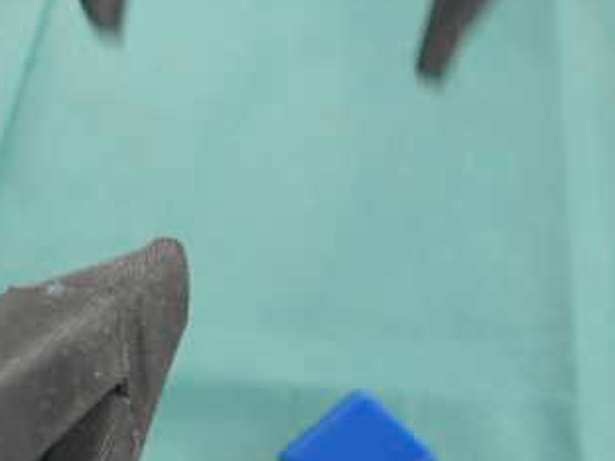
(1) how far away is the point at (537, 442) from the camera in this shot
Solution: Roughly 44.9cm from the viewpoint.
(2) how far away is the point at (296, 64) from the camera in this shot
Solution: Roughly 56.1cm from the viewpoint.
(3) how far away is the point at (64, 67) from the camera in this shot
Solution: Roughly 55.4cm from the viewpoint.
